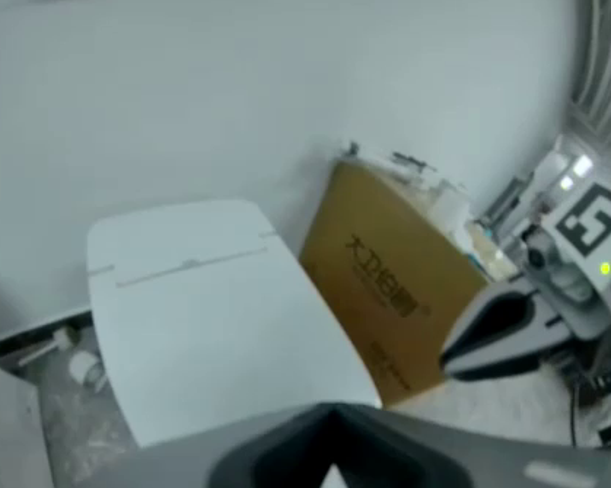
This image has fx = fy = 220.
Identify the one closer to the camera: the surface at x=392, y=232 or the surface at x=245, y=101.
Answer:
the surface at x=245, y=101
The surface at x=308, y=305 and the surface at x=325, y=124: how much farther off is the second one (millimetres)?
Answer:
276 mm
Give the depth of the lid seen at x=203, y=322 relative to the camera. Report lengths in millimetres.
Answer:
320 mm
